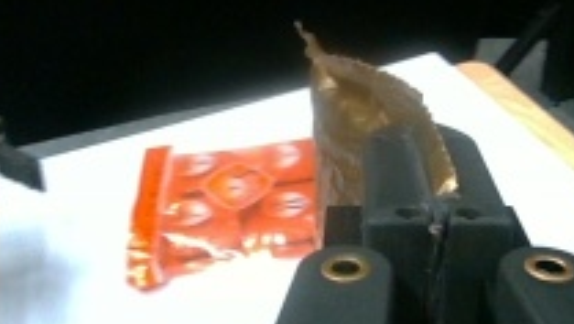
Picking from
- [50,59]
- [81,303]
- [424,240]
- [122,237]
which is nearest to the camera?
[424,240]

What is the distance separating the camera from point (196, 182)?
54.2 centimetres

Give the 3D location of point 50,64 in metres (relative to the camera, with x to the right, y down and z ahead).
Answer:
(-0.475, -0.199, 1.267)

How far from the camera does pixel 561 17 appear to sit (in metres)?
1.49

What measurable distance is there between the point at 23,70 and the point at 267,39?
50.7cm

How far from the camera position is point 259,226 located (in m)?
0.50

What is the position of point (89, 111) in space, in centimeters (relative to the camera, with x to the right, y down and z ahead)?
(-42.1, -11.1, 133.9)

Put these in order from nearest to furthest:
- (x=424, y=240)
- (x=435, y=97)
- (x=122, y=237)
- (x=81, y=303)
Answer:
(x=424, y=240) < (x=81, y=303) < (x=122, y=237) < (x=435, y=97)

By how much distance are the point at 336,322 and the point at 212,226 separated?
0.45 meters

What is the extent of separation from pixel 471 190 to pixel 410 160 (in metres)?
0.01

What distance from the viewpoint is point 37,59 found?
1256 millimetres

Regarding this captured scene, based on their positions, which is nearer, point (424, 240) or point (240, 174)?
point (424, 240)

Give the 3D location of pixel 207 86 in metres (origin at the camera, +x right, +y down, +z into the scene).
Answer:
(-0.177, -0.173, 1.390)

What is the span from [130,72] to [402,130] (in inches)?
50.12

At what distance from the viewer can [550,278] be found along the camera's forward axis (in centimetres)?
6.8

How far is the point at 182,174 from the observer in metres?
0.55

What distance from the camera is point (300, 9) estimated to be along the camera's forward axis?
135.7 centimetres

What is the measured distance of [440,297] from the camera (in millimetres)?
80

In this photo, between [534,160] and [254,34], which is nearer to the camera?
[534,160]

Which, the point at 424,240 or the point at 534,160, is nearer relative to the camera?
the point at 424,240

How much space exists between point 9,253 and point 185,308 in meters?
0.18

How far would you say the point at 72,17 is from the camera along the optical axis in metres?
1.23

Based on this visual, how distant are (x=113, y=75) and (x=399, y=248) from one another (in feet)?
4.28
